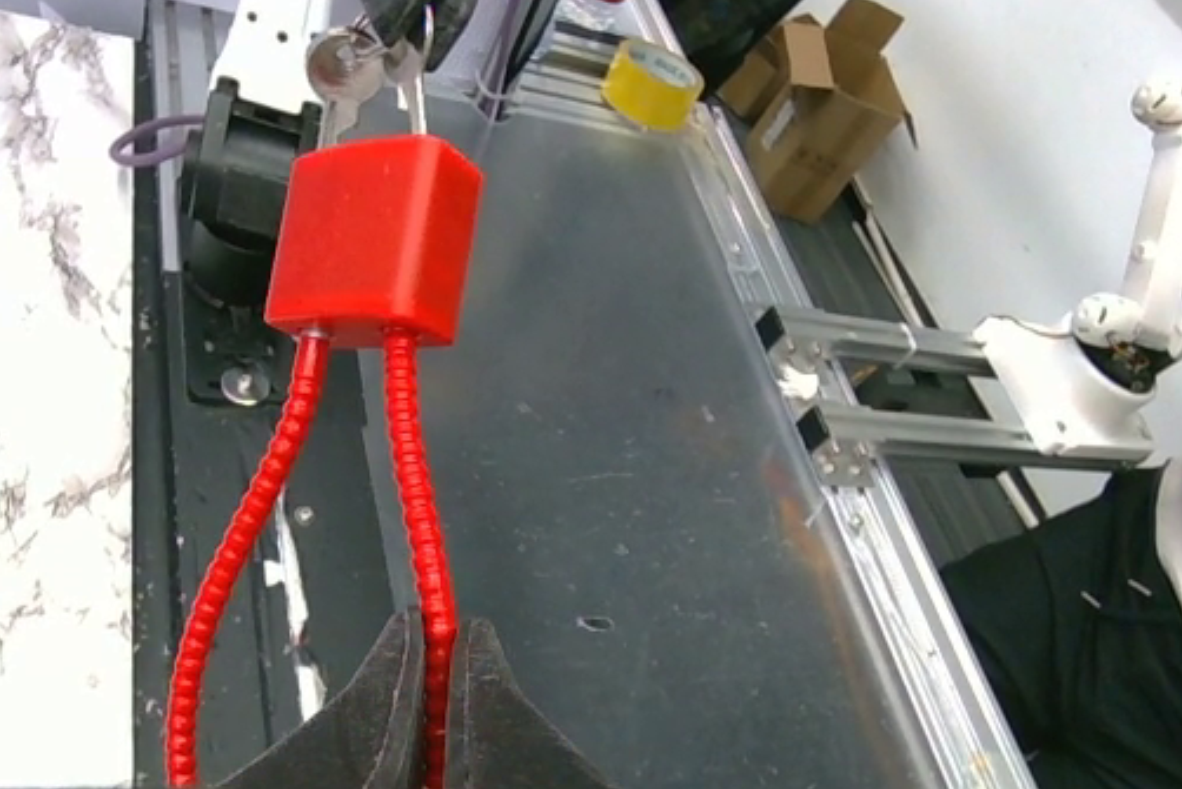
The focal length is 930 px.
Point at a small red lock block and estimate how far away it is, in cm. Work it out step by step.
Location: (380, 210)
Edge pixels: (355, 347), (394, 137)
Size in the image = sqrt((394 - 355)^2 + (347 - 137)^2) = 214 px
Physical size: about 3.3 cm
Distance from the camera = focal length * physical size / size in the image = 930 * 3.3 / 214 = 14.3 cm
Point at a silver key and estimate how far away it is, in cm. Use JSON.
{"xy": [344, 62], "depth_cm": 16.4}
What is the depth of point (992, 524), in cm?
214.7
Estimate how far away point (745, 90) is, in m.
2.50
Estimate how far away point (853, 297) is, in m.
2.47
